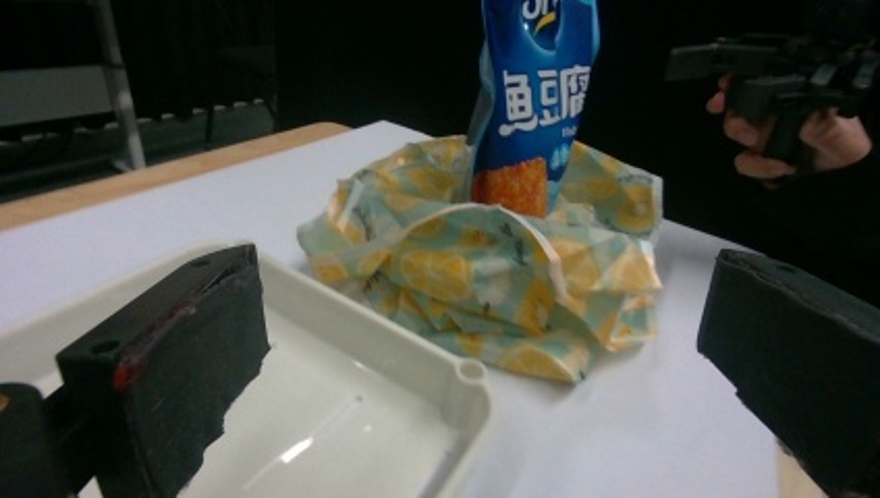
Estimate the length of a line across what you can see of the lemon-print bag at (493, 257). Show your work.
Actual size ≈ 21.2 cm
Edges: (303, 248), (653, 266)
Size in pixels = √((653 - 303)² + (266 - 248)²) = 350 px
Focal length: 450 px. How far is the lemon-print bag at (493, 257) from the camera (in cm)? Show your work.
Depth = focal length × actual size / size in pixels = 450 × 21.2 / 350 = 27.3 cm
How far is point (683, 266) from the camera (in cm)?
42.4
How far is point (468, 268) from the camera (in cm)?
25.0
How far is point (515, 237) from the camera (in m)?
0.24
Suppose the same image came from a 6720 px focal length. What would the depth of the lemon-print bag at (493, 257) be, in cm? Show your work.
Depth = focal length × actual size / size in pixels = 6720 × 21.2 / 350 = 407.0 cm
